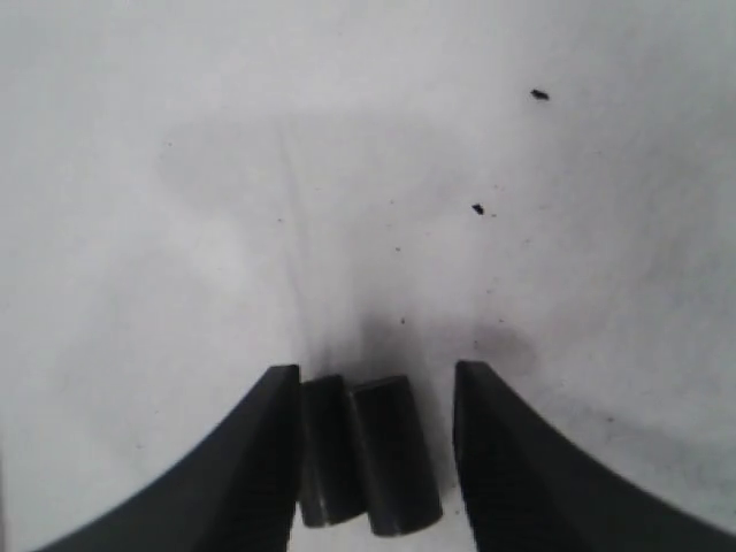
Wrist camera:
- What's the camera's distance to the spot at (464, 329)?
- It's 14.8 cm away.
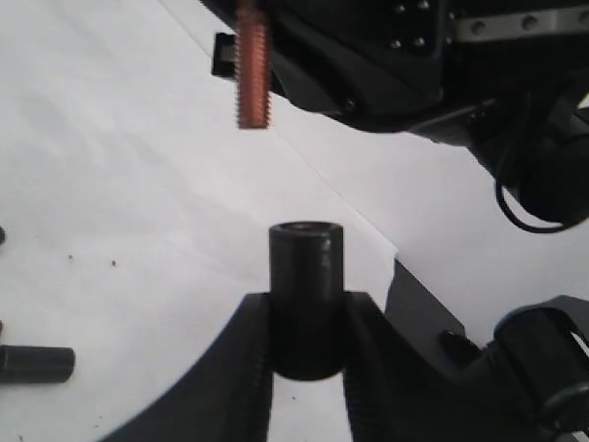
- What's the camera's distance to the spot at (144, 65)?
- It's 57.8 cm away.
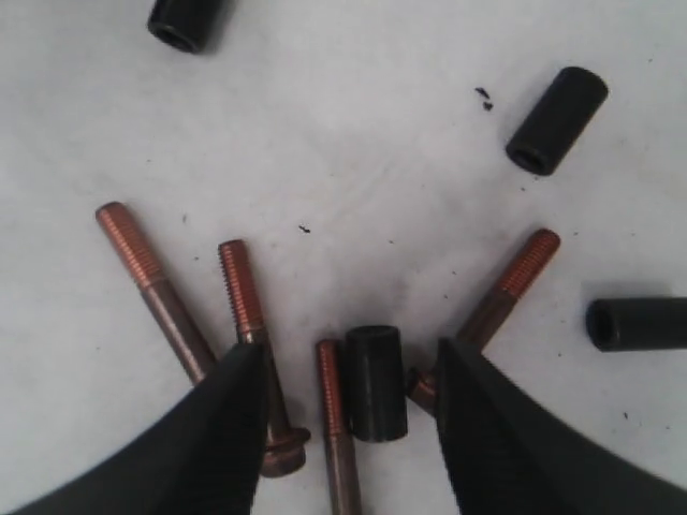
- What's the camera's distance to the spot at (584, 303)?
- It's 18.9 cm away.
